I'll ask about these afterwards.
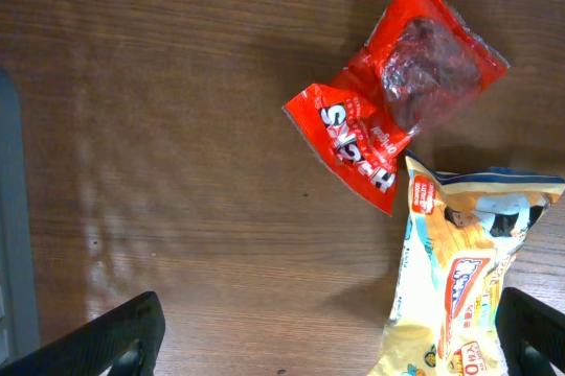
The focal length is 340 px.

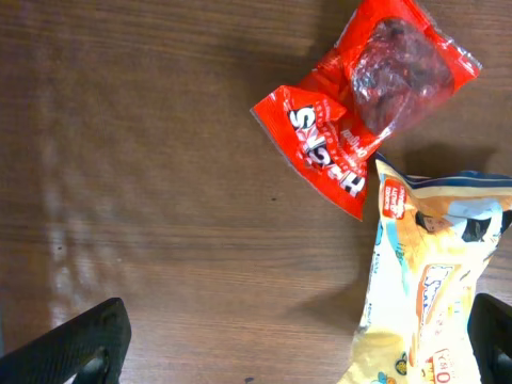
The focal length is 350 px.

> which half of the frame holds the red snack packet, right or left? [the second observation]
Right.
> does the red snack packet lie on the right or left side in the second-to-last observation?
Right.
